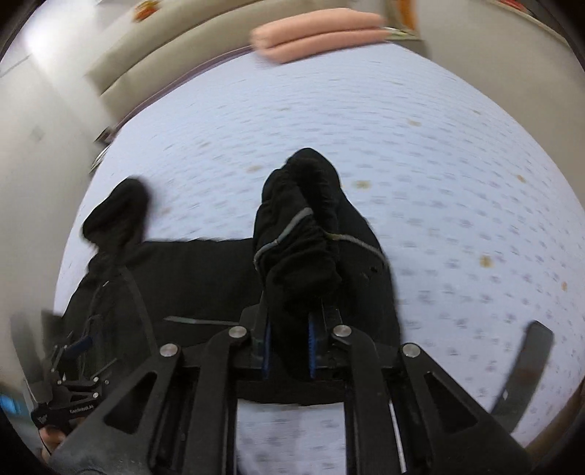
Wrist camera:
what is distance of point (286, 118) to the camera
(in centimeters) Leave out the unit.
55
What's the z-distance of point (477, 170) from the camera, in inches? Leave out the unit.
13
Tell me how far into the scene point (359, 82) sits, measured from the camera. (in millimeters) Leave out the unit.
575
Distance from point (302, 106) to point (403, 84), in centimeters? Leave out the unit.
34
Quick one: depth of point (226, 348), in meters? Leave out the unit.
0.07
